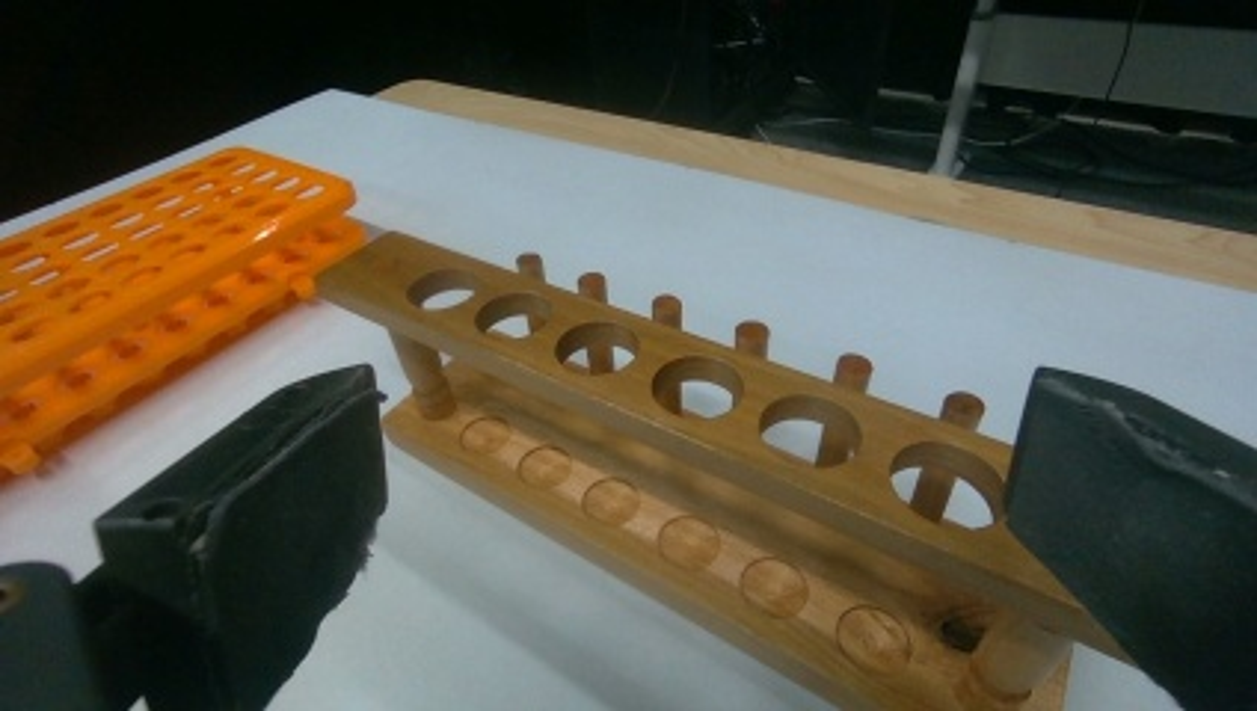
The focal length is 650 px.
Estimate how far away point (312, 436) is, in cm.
7.0
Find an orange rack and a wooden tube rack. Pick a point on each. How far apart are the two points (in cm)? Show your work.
Orange rack: pixel (158, 271), depth ~ 30.1 cm
Wooden tube rack: pixel (896, 605), depth ~ 18.7 cm
Gap in the image plane ~ 32.0 cm
Depth gap = 30.1 - 18.7 = 11.4 cm
Straight-line distance = sqrt(gap in the image plane**2 + depth gap**2) = sqrt(32.0**2 + 11.4**2) = 34.0 cm
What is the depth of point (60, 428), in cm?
27.2
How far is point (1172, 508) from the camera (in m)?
0.063
